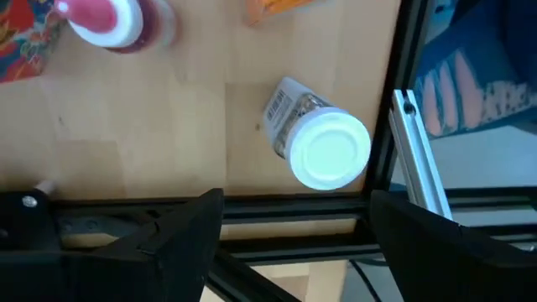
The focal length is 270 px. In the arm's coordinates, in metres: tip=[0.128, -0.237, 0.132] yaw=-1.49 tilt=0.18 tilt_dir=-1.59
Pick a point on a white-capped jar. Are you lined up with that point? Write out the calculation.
White-capped jar: pixel (317, 135)
Spot straight below the gripper: (254, 118)
Gap right in the image ≈ 0.020 m
Gap up in the image ≈ 0.015 m, after correcting for the viewing angle (in raw pixels, the point is below the landing spot)
Image right, in the arm's axes = (cos(yaw), sin(yaw)) = (cos(-1.49), sin(-1.49)) = (0.081, -0.997)
Image up, in the arm's axes = (-sin(yaw), cos(yaw)) = (0.997, 0.081)
Move = gap right × image right + gap up × image up = 0.020 × (0.081, -0.997) + 0.015 × (0.997, 0.081) = (0.017, -0.019) m
Goal = tip + move = (0.128, -0.237) + (0.017, -0.019) = (0.145, -0.256) m
Length of the move = √(0.017² + (-0.019)²) = 0.025 m
Lined up (within 0.02 m)? 0.025 ≥ 0.02, so no
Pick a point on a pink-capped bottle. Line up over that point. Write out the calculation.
Pink-capped bottle: pixel (127, 26)
Spot straight below the gripper: (254, 118)
Gap right in the image ≈ -0.065 m
Gap up in the image ≈ 0.067 m
Image right, in the arm's axes = (cos(yaw), sin(yaw)) = (cos(-1.49), sin(-1.49)) = (0.081, -0.997)
Image up, in the arm's axes = (-sin(yaw), cos(yaw)) = (0.997, 0.081)
Move = gap right × image right + gap up × image up = -0.065 × (0.081, -0.997) + 0.067 × (0.997, 0.081) = (0.062, 0.070) m
Goal = tip + move = (0.128, -0.237) + (0.062, 0.070) = (0.190, -0.167) m
Length of the move = √(0.062² + 0.070²) = 0.094 m
Lined up before moving (within 0.02 m)? 0.094 ≥ 0.02, so no
